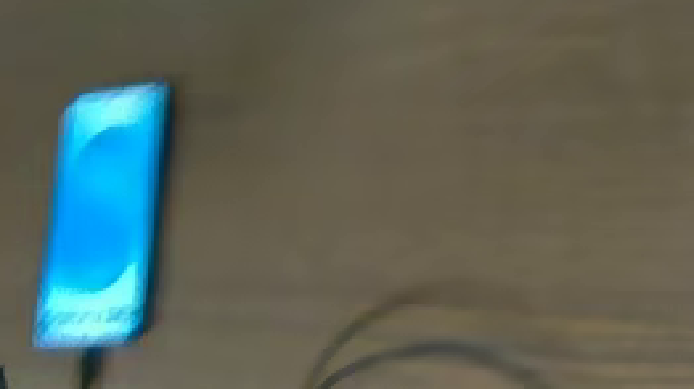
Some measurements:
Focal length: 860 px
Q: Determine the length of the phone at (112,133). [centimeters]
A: 16.0
